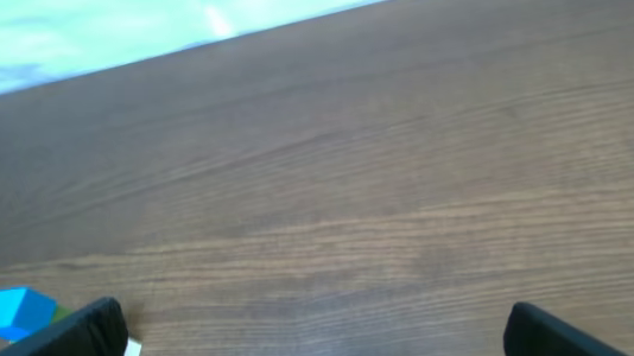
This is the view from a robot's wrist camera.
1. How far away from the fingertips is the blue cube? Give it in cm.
23.8 centimeters
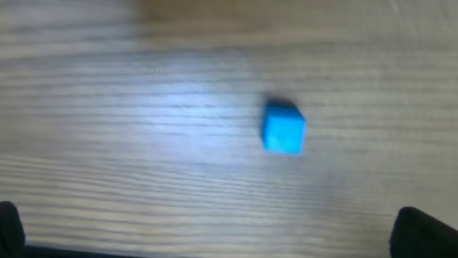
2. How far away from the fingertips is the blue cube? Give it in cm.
17.1 centimeters
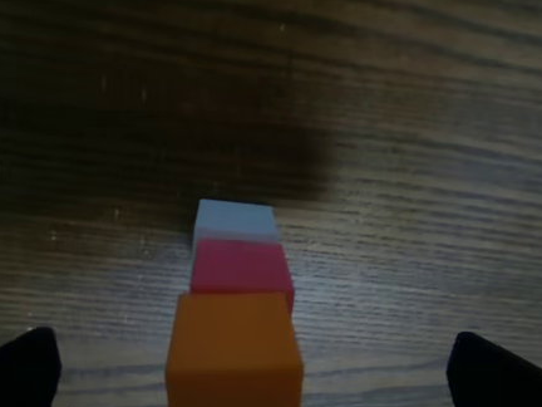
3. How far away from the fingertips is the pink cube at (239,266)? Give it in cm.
2.4 centimeters
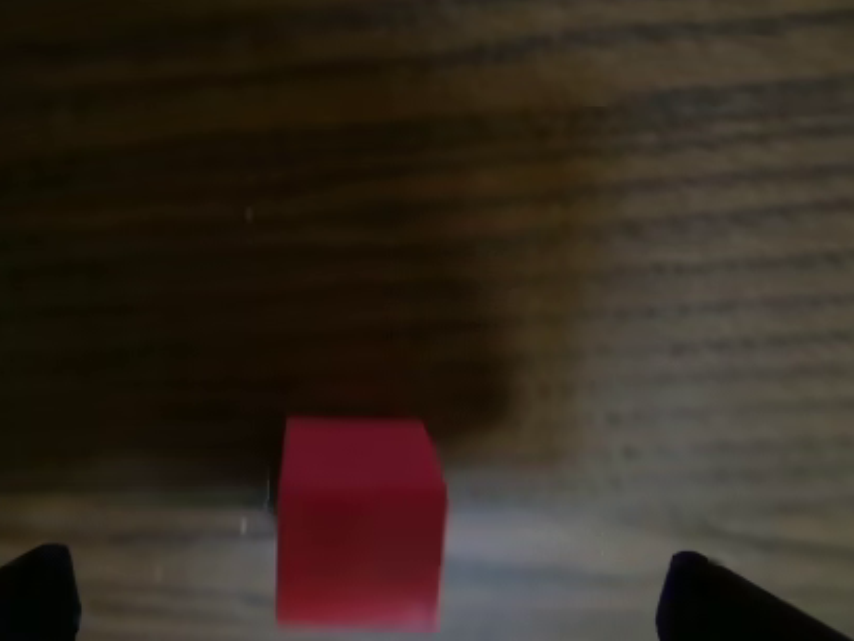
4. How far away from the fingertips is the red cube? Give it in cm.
1.3 centimeters
